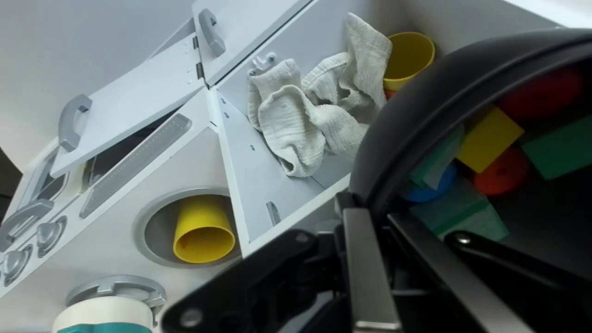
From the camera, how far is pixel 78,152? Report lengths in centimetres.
45.3

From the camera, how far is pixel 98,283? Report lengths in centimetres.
44.8

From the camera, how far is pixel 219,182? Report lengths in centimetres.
40.6

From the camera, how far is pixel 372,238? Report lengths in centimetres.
10.9

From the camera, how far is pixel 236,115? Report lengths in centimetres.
42.4

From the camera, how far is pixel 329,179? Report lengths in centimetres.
55.9

